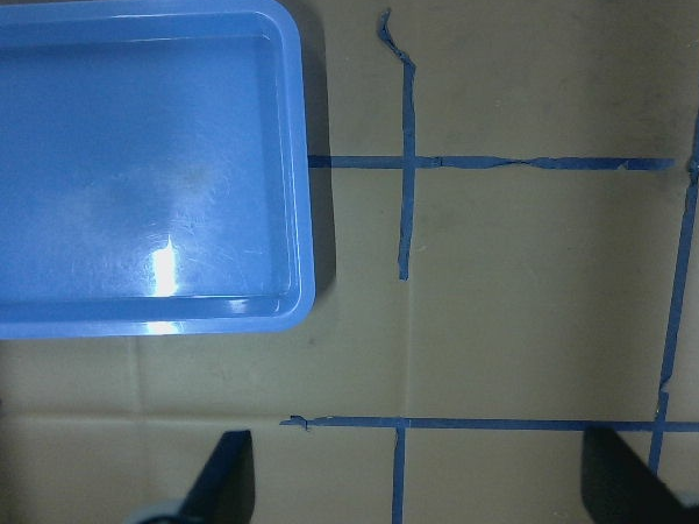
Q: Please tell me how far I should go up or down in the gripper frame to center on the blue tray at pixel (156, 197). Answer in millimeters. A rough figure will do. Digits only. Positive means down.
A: -64
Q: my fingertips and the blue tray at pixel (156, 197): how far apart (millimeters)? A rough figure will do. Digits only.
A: 374
